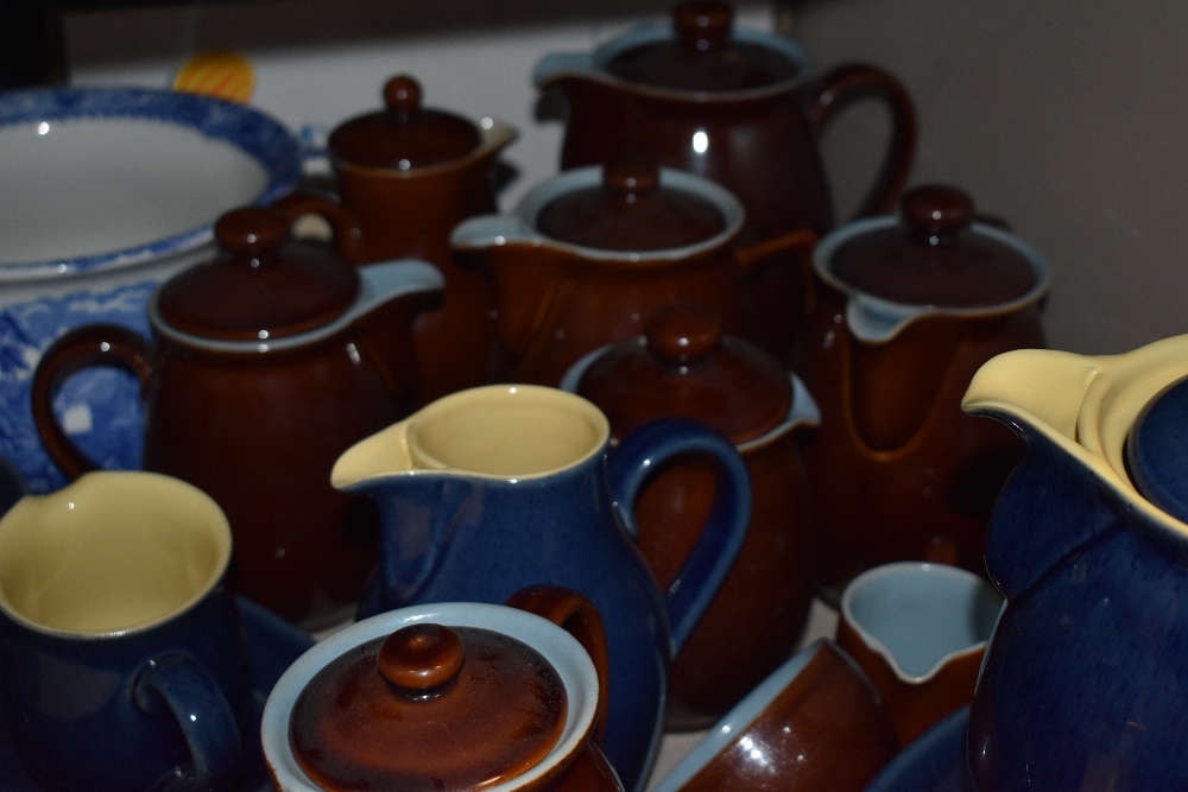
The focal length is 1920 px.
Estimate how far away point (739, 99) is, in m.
0.849
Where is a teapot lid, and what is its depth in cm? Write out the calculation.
Pixel: (689, 377)
Edge pixels: (589, 367), (791, 388)
Size in the image = √((791 - 589)² + (388 - 367)²) = 203 px
Real size ≈ 7.5 cm
Depth = focal length · real size / size in the image = 1920 · 7.5 / 203 = 70.9 cm
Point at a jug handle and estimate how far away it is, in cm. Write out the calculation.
Pixel: (714, 530)
Edge pixels: (667, 418), (688, 637)
Size in the image = √((688 - 667)² + (637 - 418)²) = 220 px
Real size ≈ 7.8 cm
Depth = focal length · real size / size in the image = 1920 · 7.8 / 220 = 68.1 cm
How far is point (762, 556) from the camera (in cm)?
72.0
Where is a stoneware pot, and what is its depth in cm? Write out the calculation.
Pixel: (265, 396)
Edge pixels: (244, 210), (290, 616)
Size in the image = √((290 - 244)² + (616 - 210)²) = 409 px
Real size ≈ 16.0 cm
Depth = focal length · real size / size in the image = 1920 · 16.0 / 409 = 75.1 cm
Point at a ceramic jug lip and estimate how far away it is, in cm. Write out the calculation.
Pixel: (680, 94)
Edge pixels: (539, 63), (808, 68)
Size in the image = √((808 - 539)² + (68 - 63)²) = 269 px
Real size ≈ 12.8 cm
Depth = focal length · real size / size in the image = 1920 · 12.8 / 269 = 91.4 cm
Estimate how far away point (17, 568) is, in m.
0.670
